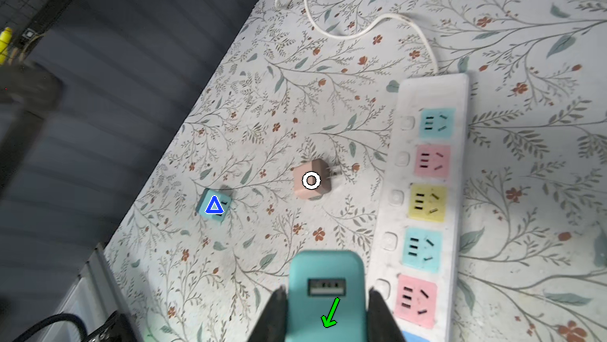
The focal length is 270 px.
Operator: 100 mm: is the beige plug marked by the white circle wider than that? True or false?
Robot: False
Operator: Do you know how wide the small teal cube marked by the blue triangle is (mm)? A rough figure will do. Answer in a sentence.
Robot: Width-wise, the small teal cube marked by the blue triangle comes in at 49 mm.
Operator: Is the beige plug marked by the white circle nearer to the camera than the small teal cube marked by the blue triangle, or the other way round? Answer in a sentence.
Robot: Between the small teal cube marked by the blue triangle and the beige plug marked by the white circle, the one that comes first in depth is the beige plug.
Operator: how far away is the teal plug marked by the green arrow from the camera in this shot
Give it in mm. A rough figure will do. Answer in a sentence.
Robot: The teal plug marked by the green arrow is at a depth of 82 mm.
